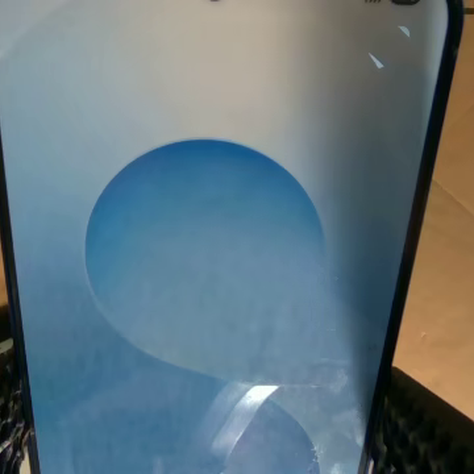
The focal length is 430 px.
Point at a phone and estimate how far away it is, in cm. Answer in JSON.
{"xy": [216, 127], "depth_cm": 6.9}
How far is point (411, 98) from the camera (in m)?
0.067
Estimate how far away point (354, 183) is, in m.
0.072
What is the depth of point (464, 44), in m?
0.680
